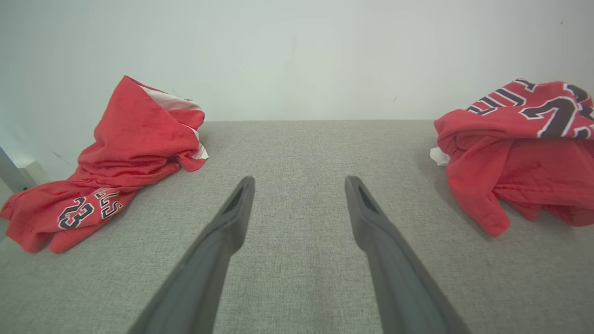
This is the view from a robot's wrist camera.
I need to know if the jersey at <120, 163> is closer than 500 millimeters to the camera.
Yep
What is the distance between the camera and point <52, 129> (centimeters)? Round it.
63
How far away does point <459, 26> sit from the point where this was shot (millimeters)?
508
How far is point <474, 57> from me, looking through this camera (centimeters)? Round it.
54
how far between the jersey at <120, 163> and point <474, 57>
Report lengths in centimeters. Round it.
77
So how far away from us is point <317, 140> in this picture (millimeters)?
358
